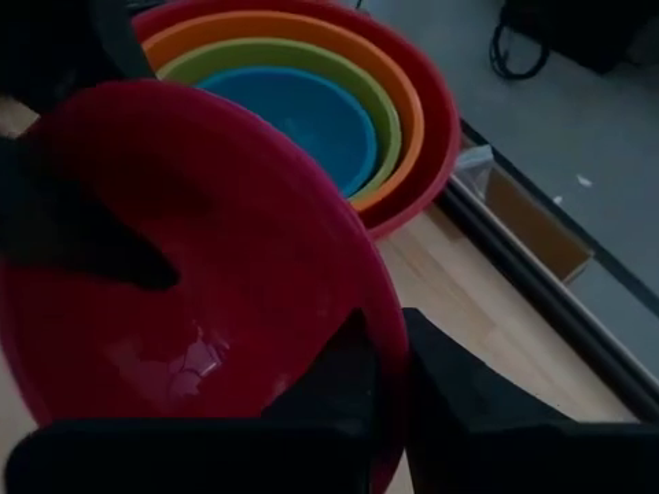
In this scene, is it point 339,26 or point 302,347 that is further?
point 339,26

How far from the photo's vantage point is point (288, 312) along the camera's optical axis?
0.415 ft

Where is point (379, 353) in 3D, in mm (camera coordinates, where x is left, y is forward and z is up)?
(-9, 84, -20)

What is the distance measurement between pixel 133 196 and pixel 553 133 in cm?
206.8

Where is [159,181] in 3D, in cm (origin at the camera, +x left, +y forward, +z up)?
(4.5, 11.8, 1.7)

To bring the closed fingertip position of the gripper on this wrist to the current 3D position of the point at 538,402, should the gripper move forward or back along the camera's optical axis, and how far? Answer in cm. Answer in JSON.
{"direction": "back", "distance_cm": 4.6}

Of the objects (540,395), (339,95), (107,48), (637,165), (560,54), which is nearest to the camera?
(107,48)

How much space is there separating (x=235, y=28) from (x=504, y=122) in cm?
173.3

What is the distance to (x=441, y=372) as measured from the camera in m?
0.071

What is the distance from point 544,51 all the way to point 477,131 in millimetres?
720

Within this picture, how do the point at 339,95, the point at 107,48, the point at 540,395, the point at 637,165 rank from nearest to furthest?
the point at 107,48
the point at 540,395
the point at 339,95
the point at 637,165

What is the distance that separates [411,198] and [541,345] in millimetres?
171

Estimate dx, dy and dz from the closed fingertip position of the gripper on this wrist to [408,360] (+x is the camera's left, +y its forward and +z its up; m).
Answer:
(-0.001, -0.026, -0.002)

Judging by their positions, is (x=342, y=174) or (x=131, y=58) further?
(x=342, y=174)

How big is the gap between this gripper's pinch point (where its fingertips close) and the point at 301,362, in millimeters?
32

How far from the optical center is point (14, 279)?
0.129m

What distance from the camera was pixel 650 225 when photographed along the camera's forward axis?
1.647 m

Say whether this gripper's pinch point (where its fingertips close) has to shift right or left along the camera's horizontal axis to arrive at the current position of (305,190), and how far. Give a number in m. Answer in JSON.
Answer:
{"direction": "left", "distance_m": 0.018}

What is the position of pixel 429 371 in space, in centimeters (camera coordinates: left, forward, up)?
(-1.6, 7.3, -2.0)

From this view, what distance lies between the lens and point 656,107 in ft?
6.764

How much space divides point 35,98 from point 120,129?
2.14 inches

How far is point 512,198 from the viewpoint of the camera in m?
0.612

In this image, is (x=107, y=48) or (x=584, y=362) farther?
(x=584, y=362)

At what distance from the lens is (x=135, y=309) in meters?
0.137

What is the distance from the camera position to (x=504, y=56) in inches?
81.95

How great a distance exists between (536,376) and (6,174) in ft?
1.139

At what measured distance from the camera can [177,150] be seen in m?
0.109
